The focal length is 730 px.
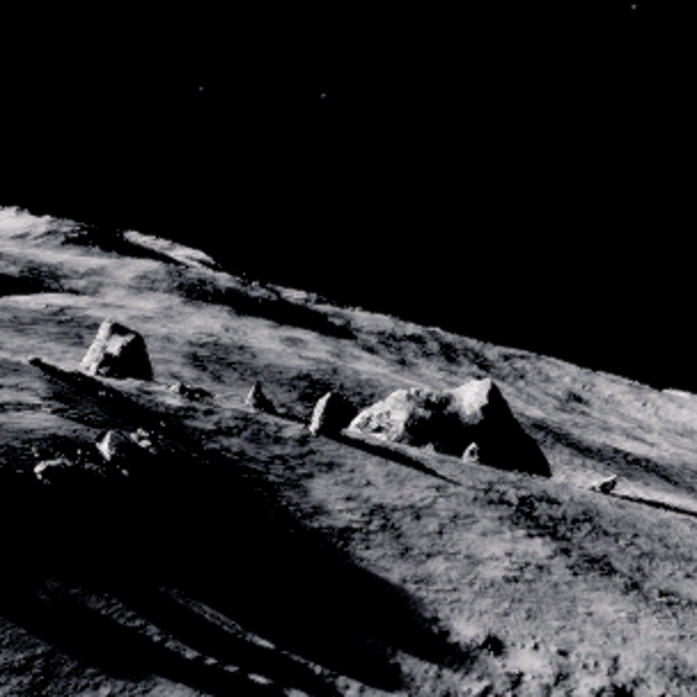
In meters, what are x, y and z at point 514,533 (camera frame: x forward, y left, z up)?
(30.77, -6.69, -7.81)

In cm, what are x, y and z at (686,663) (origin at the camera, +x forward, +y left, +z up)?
(2142, -943, -906)

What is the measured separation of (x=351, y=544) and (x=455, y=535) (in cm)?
613

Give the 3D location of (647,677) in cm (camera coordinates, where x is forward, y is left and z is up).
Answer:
(1950, -764, -866)

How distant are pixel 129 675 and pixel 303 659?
3.96 meters

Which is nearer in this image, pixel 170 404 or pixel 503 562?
pixel 503 562

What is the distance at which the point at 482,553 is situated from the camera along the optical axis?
26.5 meters

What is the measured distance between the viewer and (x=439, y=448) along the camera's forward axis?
53256mm

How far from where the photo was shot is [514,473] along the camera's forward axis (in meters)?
48.3

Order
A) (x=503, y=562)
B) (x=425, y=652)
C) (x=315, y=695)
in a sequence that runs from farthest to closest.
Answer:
(x=503, y=562) > (x=425, y=652) > (x=315, y=695)

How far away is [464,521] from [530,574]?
183 inches

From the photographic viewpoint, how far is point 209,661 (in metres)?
13.5

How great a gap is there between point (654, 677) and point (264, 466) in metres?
14.6

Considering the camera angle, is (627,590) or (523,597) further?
(627,590)

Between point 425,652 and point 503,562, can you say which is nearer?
point 425,652

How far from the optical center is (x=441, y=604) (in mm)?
20383

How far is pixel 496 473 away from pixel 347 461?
1350 centimetres

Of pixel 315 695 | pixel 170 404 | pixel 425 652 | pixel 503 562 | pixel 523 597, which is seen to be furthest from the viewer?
pixel 170 404

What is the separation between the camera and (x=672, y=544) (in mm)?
38058

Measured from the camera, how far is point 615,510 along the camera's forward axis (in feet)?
142

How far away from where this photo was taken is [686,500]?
83.4 metres

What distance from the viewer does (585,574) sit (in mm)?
27854

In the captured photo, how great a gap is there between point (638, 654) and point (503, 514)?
40.8ft
